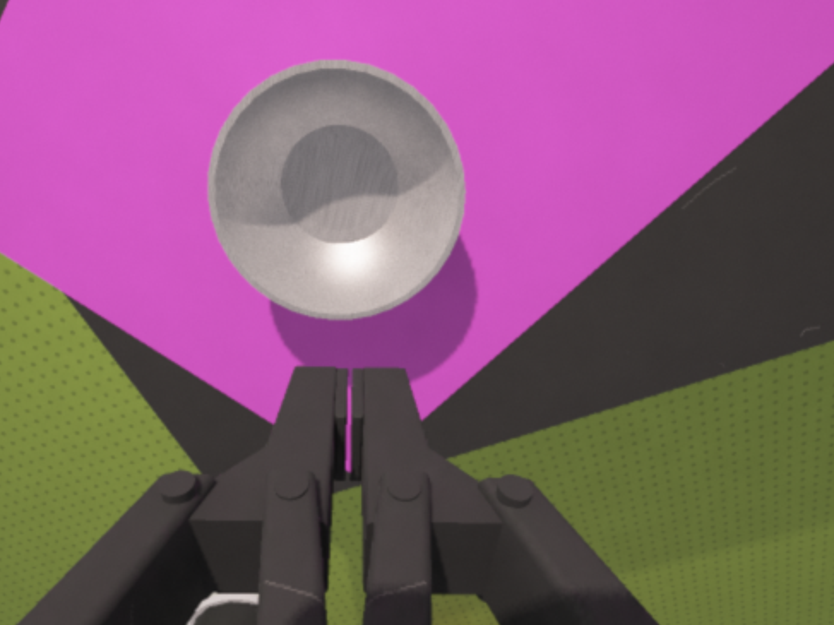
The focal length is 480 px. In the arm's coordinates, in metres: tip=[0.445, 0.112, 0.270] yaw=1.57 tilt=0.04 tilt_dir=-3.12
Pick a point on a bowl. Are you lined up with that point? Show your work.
Bowl: at (336, 189)
Spot straight below the gripper: (353, 197)
Offset right in the image ≈ -0.009 m
Offset up in the image ≈ 0.004 m
Image right, in the arm's axes = (cos(yaw), sin(yaw)) = (cos(1.57), sin(1.57)) = (0.001, 1.000)
Image up, in the arm's axes = (-sin(yaw), cos(yaw)) = (-1.000, 0.001)
Move = offset right × image right + offset up × image up = -0.009 × (0.001, 1.000) + 0.004 × (-1.000, 0.001) = (-0.004, -0.009) m
Goal = tip + move = (0.445, 0.112) + (-0.004, -0.009) = (0.441, 0.103) m
Length of the move = √((-0.004)² + (-0.009)²) = 0.010 m
Lined up (within 0.02 m)? 0.010 < 0.02, so yes
